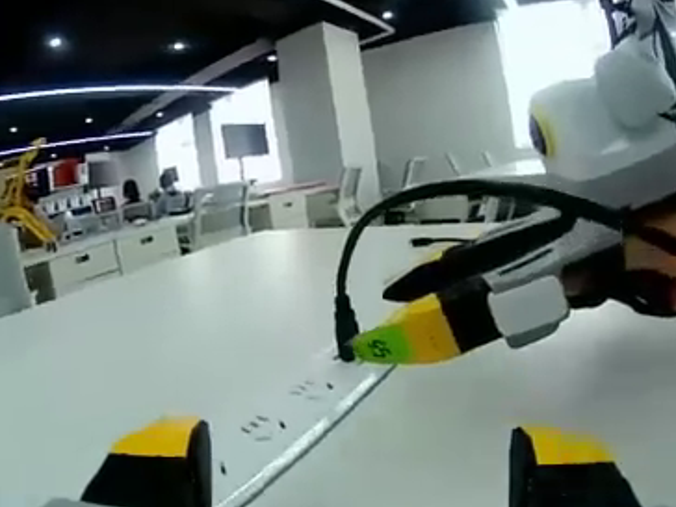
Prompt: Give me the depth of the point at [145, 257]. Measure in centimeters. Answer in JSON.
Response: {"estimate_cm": 199.6}

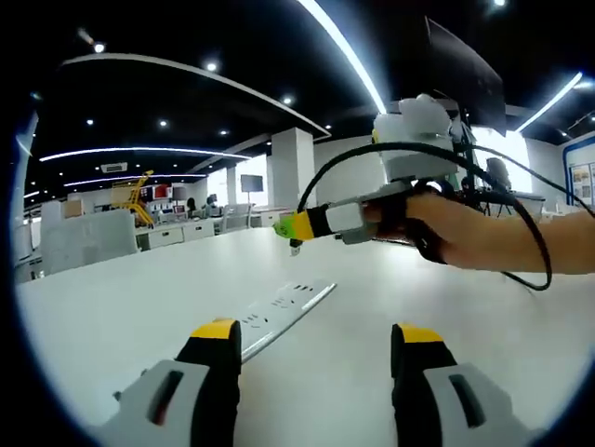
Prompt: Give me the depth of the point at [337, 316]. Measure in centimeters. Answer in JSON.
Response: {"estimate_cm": 18.5}

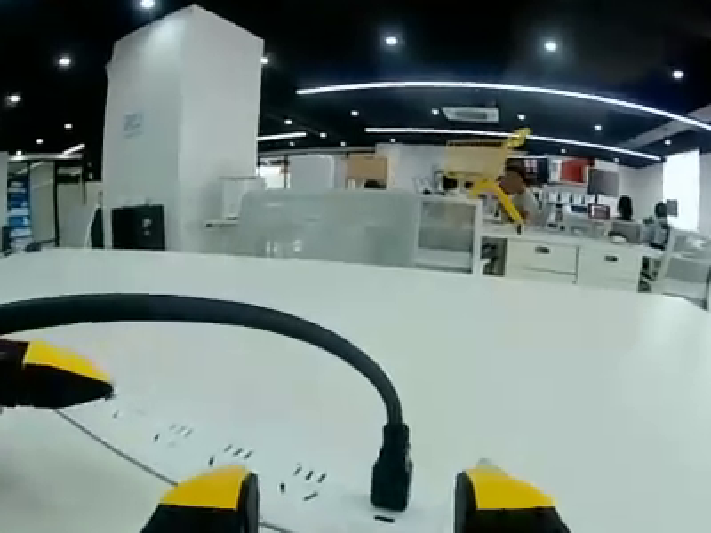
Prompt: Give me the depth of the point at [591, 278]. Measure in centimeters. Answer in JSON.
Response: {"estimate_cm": 173.4}

